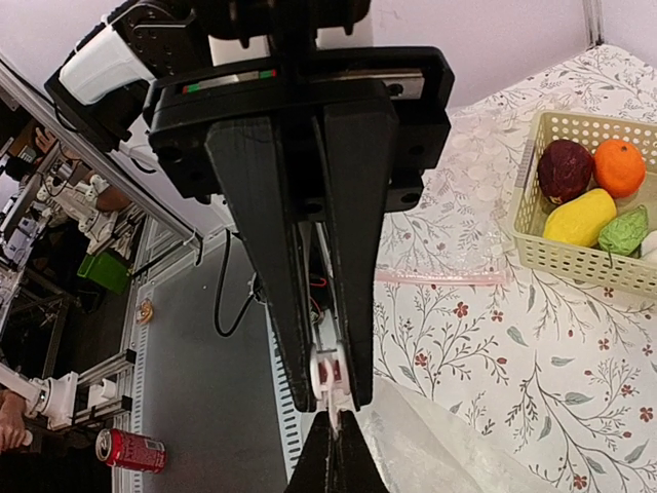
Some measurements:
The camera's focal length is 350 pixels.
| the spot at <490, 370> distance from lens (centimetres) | 34 |
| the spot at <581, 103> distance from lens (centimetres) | 46 |
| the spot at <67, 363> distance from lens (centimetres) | 248 |
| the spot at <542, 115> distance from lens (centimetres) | 39 |
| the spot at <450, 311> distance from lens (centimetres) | 41 |
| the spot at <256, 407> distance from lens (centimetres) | 46 |
